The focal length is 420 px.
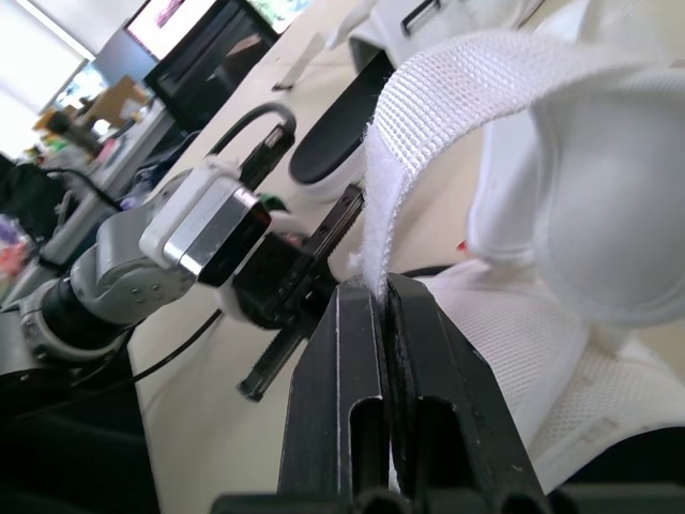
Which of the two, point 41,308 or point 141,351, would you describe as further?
point 141,351

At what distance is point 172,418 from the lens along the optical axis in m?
0.322

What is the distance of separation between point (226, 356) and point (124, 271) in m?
0.100

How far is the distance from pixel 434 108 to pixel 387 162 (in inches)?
0.51

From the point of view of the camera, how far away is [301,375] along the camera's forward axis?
6.9cm

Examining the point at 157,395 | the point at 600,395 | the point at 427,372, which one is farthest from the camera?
the point at 157,395

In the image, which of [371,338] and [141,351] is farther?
[141,351]

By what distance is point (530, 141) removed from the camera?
0.116m

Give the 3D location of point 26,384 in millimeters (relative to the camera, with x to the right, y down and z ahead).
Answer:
(-233, 90, 306)

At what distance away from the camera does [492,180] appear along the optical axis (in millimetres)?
131

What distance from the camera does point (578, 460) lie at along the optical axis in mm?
115

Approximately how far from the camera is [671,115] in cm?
9.0

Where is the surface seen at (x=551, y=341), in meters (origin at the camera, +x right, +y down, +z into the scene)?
(0.064, 0.024, 0.127)

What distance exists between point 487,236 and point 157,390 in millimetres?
319

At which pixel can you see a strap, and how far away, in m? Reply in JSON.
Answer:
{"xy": [448, 75], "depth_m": 0.081}

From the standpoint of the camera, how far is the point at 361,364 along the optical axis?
6.4 centimetres

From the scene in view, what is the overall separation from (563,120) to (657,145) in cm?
2.1

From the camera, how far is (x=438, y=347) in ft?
0.219
